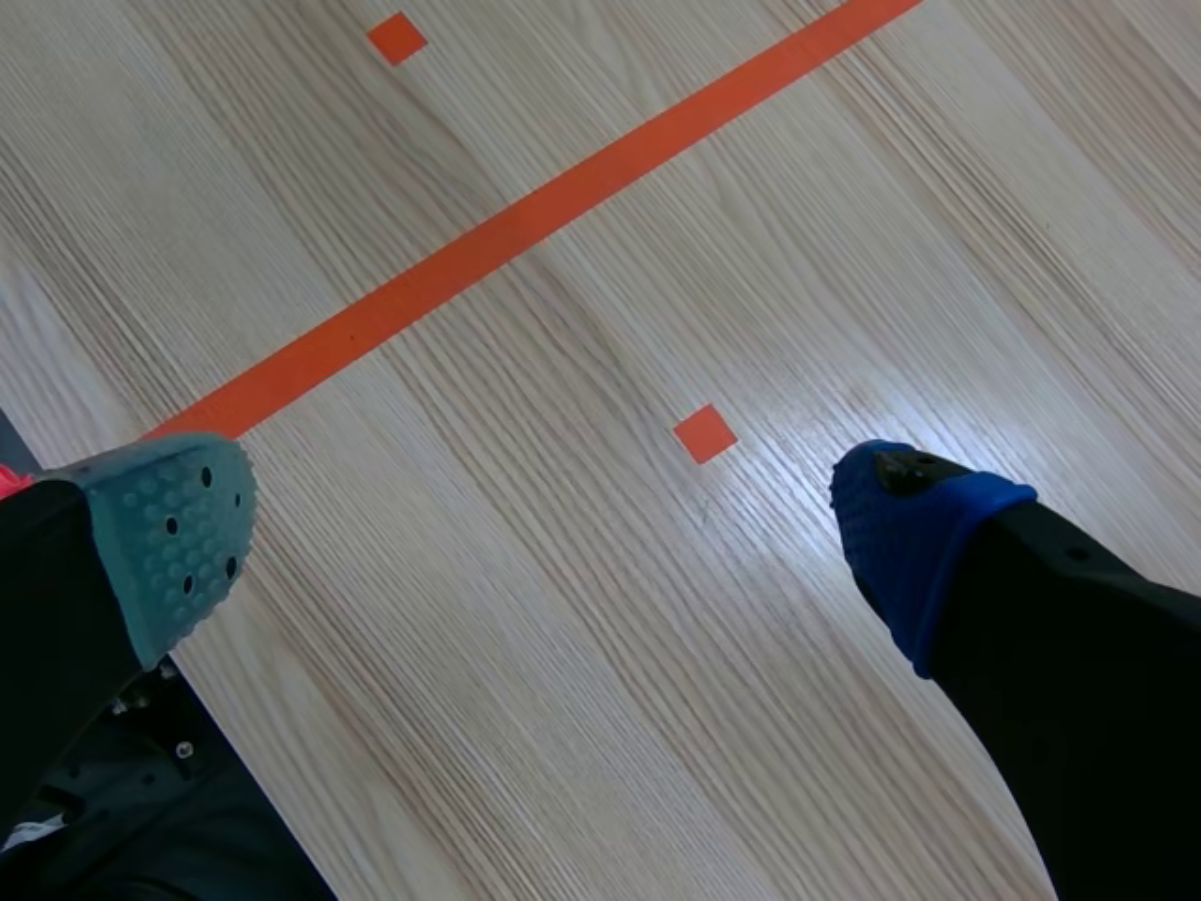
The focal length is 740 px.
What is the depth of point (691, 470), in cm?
30.2
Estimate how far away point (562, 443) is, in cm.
29.7
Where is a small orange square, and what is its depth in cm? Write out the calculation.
Location: (702, 432)
Endpoints: (690, 414), (718, 452)
Size in pixels = sqrt((718 - 690)^2 + (452 - 414)^2) = 47 px
True size: about 1.9 cm
Depth = focal length * true size / size in pixels = 740 * 1.9 / 47 = 29.9 cm
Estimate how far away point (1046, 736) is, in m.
0.073
